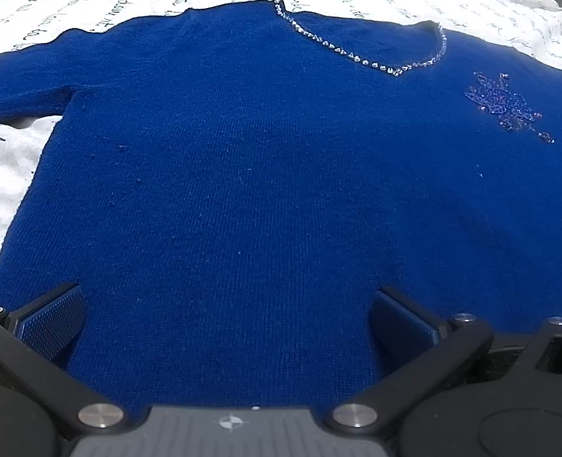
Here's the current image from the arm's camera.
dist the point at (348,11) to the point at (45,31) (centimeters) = 32.5
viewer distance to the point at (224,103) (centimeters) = 24.7
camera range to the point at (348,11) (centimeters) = 44.3
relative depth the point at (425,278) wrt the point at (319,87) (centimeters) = -11.2
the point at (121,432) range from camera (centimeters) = 5.7
